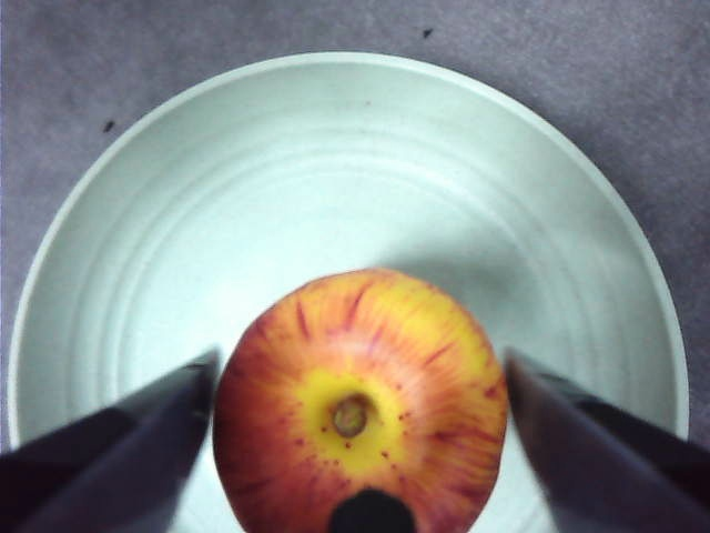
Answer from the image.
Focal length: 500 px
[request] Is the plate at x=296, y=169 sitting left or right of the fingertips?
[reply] left
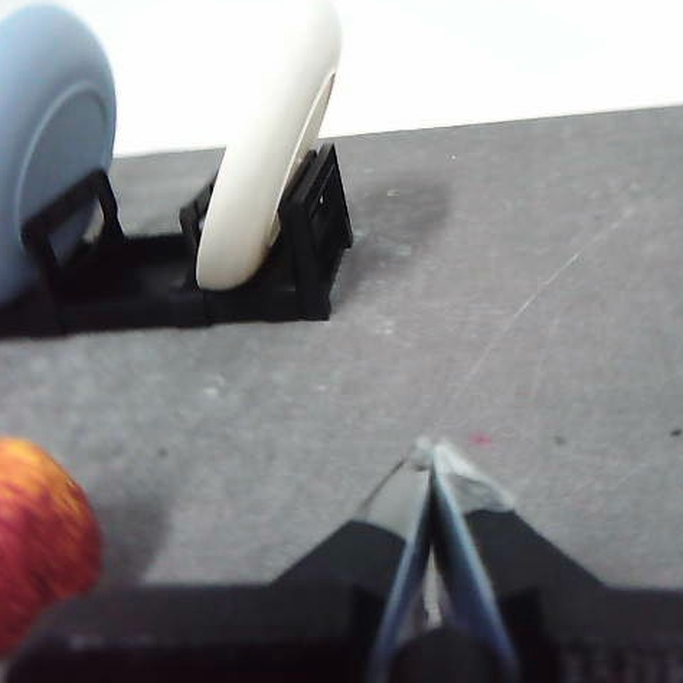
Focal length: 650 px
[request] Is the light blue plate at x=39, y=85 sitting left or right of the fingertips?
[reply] left
